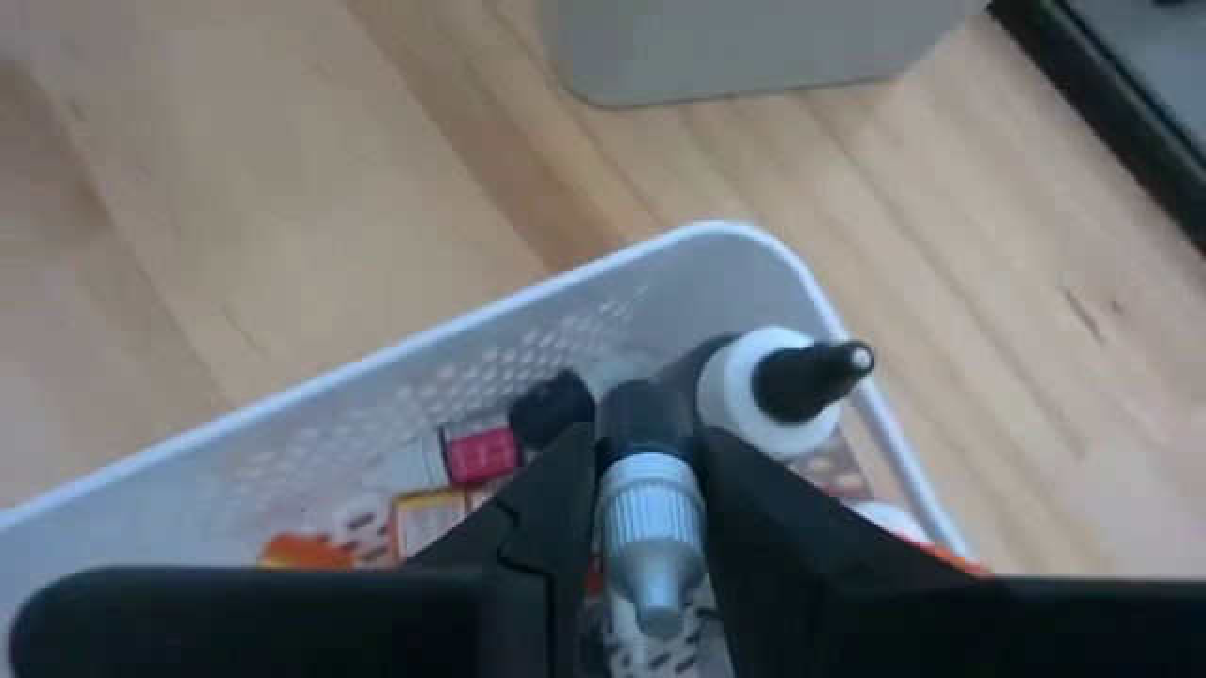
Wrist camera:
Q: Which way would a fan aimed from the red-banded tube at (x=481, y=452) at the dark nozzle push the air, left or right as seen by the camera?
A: Right
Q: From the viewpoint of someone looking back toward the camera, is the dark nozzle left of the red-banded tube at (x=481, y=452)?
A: Yes
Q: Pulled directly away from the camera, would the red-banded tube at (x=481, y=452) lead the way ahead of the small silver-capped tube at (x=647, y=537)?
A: Yes
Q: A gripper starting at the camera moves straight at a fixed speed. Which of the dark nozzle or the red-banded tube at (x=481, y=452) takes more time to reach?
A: The red-banded tube
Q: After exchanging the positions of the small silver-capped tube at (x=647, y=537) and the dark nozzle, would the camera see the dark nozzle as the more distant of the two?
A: No
